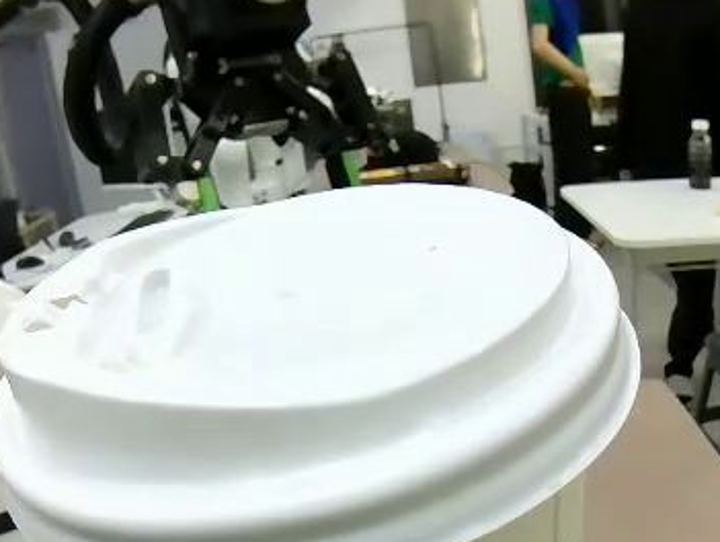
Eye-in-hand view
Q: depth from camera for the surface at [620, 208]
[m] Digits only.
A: 1.76
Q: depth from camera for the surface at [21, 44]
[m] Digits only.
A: 5.49
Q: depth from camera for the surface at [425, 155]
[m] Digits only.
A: 2.36
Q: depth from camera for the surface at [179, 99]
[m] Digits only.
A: 0.42
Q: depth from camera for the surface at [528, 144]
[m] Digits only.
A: 5.98
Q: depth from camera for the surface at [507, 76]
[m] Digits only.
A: 6.19
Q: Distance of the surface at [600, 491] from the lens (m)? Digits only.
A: 0.67
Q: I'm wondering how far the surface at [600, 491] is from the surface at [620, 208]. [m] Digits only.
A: 1.22
